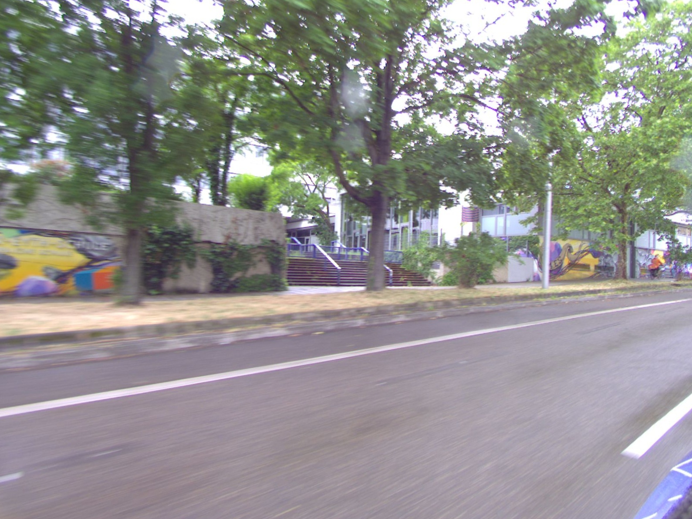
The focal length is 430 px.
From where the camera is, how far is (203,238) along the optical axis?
1756cm

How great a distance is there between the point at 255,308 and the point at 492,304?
24.4 feet

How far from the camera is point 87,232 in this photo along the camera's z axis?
1535 centimetres

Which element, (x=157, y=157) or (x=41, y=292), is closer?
(x=157, y=157)

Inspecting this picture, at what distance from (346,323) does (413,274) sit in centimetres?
1876

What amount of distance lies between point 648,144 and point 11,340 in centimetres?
2169

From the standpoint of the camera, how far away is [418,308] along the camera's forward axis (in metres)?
11.5

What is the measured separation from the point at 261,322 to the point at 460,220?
89.4ft

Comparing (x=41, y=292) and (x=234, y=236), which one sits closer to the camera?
(x=41, y=292)

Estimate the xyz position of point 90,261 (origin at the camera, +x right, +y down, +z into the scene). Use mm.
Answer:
(-9190, 45, 15407)

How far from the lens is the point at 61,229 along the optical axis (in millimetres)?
14925

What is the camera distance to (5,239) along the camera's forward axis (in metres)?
14.1

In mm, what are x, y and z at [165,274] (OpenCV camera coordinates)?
(-6939, 547, 16538)

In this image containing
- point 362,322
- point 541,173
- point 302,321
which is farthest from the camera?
point 541,173

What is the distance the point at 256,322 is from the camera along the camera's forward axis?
8424mm

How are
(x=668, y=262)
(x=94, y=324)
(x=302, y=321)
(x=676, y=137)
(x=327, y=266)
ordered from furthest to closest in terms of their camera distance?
1. (x=668, y=262)
2. (x=327, y=266)
3. (x=676, y=137)
4. (x=302, y=321)
5. (x=94, y=324)

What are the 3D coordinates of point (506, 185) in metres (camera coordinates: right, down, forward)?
(7.42, -3.30, 20.12)

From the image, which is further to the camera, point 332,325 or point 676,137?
point 676,137

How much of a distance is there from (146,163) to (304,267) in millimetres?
16342

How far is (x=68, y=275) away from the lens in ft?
49.3

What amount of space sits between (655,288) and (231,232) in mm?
20449

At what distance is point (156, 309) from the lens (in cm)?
892

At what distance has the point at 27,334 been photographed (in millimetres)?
6125
